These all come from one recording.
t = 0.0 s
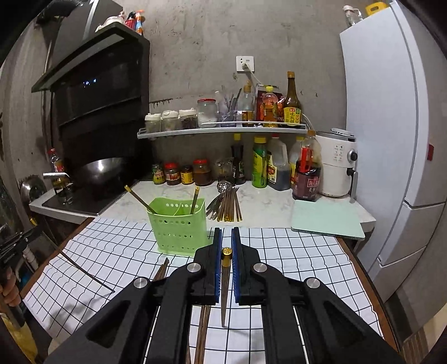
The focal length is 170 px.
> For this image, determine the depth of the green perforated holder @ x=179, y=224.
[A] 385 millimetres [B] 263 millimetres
[A]
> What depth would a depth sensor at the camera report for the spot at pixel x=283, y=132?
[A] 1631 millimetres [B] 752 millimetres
[B]
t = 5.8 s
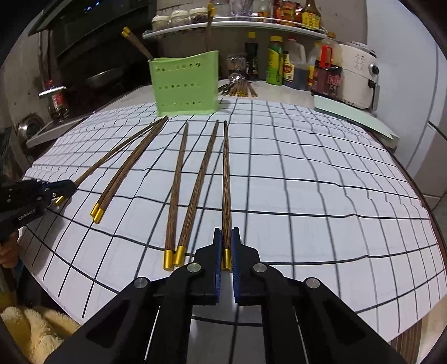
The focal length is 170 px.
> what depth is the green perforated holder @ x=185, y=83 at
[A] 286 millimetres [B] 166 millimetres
[A]
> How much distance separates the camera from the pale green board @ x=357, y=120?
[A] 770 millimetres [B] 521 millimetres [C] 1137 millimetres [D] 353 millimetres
[D]
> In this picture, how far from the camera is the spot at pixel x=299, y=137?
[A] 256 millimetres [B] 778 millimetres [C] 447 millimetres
[A]
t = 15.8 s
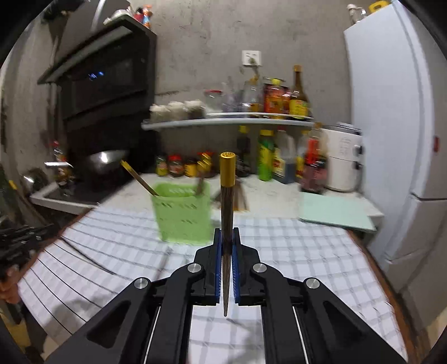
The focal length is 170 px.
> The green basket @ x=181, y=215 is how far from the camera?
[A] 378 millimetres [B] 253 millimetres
[A]
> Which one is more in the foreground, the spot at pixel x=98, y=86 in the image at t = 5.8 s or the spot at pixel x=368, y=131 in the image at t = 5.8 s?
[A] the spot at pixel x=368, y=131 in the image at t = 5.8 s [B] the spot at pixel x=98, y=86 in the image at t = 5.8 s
[A]
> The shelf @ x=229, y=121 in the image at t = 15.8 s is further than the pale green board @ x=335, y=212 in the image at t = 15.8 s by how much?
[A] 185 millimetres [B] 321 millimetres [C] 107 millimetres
[A]
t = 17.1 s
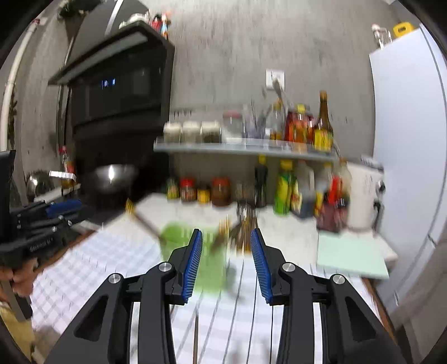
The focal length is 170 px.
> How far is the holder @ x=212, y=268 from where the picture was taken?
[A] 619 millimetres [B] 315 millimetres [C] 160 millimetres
[B]
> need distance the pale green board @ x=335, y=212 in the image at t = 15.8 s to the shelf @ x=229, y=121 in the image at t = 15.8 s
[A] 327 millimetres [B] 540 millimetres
[B]
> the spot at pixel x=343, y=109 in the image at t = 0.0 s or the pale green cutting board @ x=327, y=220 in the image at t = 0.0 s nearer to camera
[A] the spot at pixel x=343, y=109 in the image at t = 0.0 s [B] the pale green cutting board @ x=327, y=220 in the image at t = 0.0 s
[B]
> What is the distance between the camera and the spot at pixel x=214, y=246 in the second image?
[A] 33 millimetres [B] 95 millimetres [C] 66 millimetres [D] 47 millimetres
[B]
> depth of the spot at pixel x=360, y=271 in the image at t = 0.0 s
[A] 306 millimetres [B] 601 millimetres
[A]
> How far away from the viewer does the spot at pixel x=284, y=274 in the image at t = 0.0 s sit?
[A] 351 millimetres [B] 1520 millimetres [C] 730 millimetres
[A]
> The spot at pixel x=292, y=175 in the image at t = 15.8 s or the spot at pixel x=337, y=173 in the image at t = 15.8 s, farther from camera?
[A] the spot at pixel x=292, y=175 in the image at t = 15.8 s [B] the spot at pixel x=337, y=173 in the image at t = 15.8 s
[A]
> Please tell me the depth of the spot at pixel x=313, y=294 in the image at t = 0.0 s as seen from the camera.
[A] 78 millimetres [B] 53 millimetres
[B]
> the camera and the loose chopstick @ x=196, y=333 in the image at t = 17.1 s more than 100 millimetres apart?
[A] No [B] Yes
[B]
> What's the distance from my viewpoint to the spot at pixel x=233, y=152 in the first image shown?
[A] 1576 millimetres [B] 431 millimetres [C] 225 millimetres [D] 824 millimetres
[D]
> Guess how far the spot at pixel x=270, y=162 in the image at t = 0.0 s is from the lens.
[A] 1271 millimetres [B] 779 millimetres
[B]
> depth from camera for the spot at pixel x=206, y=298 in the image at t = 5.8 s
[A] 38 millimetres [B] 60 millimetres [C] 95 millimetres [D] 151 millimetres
[B]
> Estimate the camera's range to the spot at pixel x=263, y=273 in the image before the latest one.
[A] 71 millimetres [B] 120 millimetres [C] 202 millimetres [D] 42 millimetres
[A]
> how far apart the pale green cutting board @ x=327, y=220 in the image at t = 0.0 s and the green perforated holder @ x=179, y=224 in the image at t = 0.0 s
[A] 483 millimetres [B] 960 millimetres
[A]
